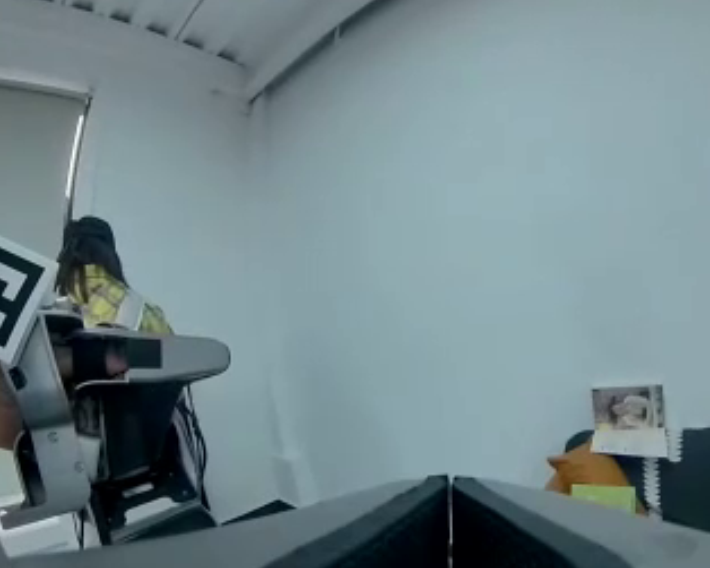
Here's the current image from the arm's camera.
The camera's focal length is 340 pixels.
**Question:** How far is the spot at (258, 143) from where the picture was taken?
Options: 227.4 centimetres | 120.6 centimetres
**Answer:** 227.4 centimetres

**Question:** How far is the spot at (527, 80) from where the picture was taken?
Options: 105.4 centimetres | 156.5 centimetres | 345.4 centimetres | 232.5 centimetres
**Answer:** 105.4 centimetres

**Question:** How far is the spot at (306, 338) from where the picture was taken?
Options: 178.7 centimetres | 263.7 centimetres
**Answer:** 178.7 centimetres

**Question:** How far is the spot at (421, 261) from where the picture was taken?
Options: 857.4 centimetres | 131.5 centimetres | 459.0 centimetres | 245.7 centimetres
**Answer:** 131.5 centimetres

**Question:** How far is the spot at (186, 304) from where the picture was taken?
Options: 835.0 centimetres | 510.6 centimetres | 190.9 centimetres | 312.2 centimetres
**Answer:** 190.9 centimetres

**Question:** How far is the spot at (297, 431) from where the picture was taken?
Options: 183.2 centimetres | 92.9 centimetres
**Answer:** 183.2 centimetres

